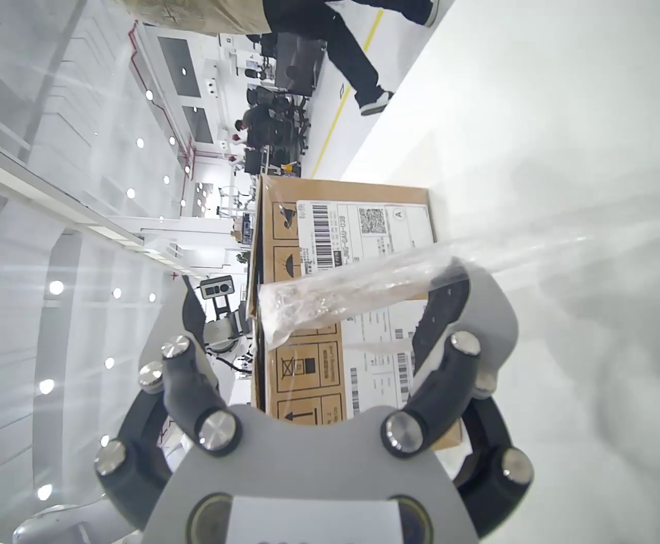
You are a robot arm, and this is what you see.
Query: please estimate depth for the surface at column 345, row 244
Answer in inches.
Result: Around 8.1 inches
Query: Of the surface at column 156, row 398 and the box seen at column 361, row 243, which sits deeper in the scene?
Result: The box seen at column 361, row 243
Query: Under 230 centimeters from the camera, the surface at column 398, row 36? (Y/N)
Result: Y
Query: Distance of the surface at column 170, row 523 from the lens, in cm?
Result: Around 4.3 centimeters
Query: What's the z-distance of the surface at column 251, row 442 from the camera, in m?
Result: Around 0.055 meters
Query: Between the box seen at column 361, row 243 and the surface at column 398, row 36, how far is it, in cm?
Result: Around 203.1 centimeters
